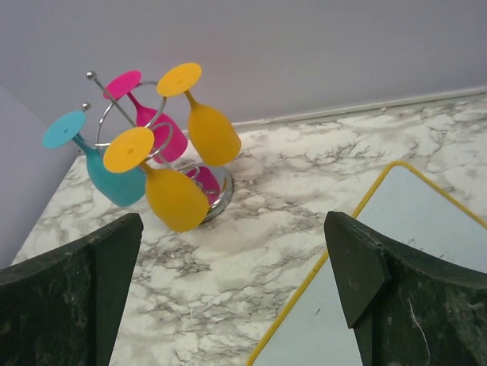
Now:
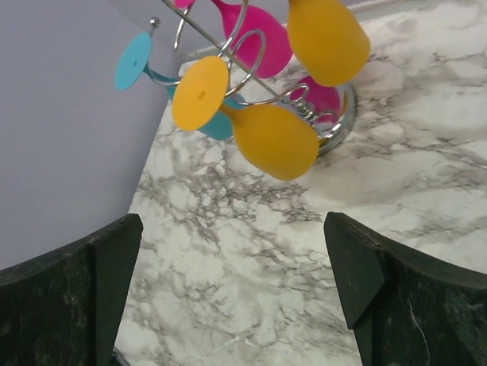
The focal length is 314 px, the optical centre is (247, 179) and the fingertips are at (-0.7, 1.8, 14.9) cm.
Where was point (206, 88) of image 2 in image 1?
[134, 147]
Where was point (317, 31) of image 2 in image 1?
[208, 127]
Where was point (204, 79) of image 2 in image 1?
[133, 141]
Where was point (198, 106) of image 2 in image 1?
[127, 158]
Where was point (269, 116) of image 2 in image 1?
[175, 176]
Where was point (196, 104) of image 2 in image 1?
[125, 156]
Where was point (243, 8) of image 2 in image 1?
[162, 104]
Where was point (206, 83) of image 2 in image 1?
[135, 144]
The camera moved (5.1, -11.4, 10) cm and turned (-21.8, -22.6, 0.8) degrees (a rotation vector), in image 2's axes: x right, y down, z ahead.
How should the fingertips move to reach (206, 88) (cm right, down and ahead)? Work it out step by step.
Same point in image 1: (134, 147)
Lens distortion: small
Corrected for the turn = (134, 147) rotated by (21.8, 22.6, -0.8) degrees = (257, 21)
Shift in y = 21 − 88 = -67 px
Pixels from centre = 21 − 179 = -158 px
Depth = (focal length × move down − pixels from centre × move ahead) / shift = (314 × (-11.4) − (-158) × 10) / (-67) = (-3579.6 − (-1580)) / (-67) = -1999.6 / (-67) = 29.8 cm
Right of the camera = (x − centre x) × depth / focal length = (206 − 247) × 29.8 / 314 = -3.9 cm
Down from the camera = (y − centre y) × depth / focal length = (88 − 179) × 29.8 / 314 = -8.6 cm
Offset = (right, down, depth) − fingertips = (-3.9, -8.6, 29.8) − (-0.7, 1.8, 14.9) = (-3.2, -10.4, 14.9) cm
Between the fingers? no
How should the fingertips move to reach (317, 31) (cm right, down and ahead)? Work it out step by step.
Same point in image 1: (208, 127)
Lens distortion: small
Corrected for the turn = (208, 127) rotated by (21.8, 22.6, -0.8) degrees = (338, -17)
Shift in y = -17 − 31 = -48 px
Pixels from centre = -17 − 179 = -196 px
Depth = (focal length × move down − pixels from centre × move ahead) / shift = (314 × (-11.4) − (-196) × 10) / (-48) = (-3579.6 − (-1960)) / (-48) = -1619.6 / (-48) = 33.7 cm
Right of the camera ≈ 7.7 cm
Down from the camera ≈ -16.1 cm
Offset = (right, down, depth) − fingertips = (7.7, -16.1, 33.7) − (-0.7, 1.8, 14.9) = (8.4, -17.9, 18.8) cm
Between the fingers? no
